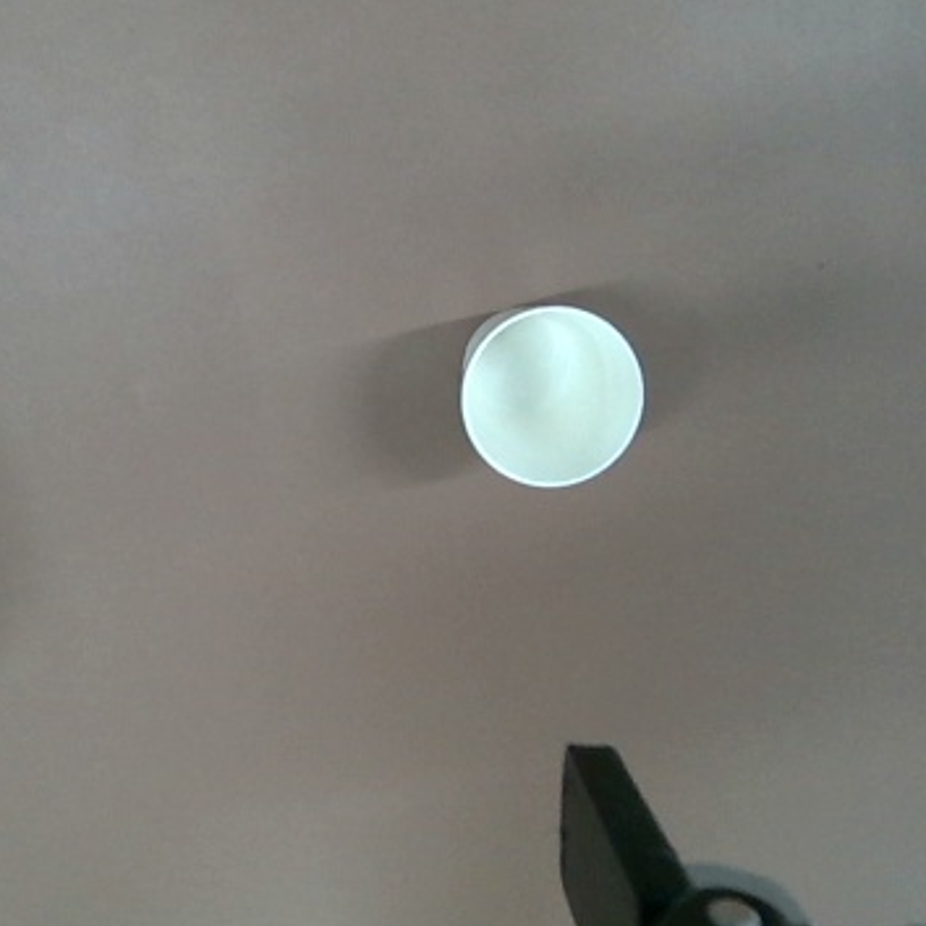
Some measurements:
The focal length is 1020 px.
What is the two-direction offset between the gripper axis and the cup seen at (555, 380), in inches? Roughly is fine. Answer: 5 right / 2 up
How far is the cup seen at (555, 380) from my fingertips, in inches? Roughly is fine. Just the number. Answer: 14
